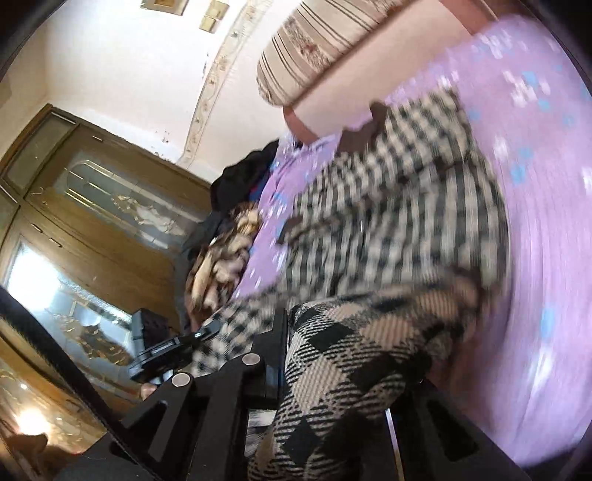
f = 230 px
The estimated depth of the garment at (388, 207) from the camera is 10.9in.
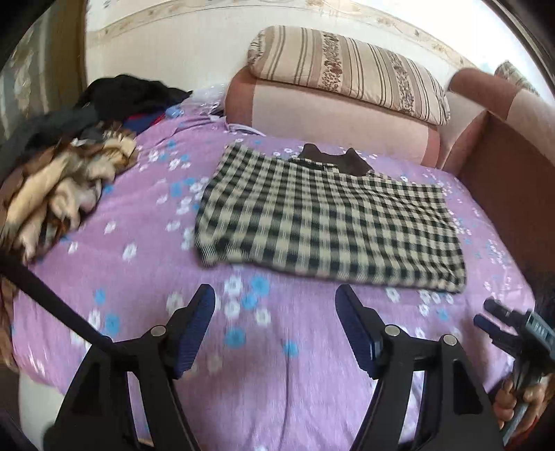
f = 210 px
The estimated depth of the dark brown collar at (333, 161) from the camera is 18.8in.
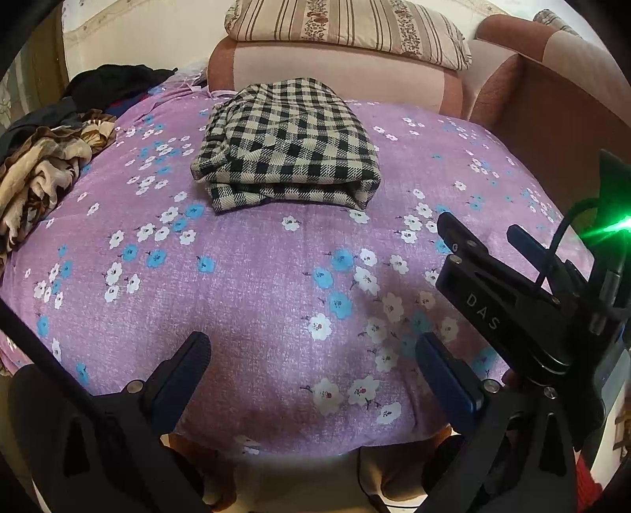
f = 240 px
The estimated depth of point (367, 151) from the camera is 10.7in.
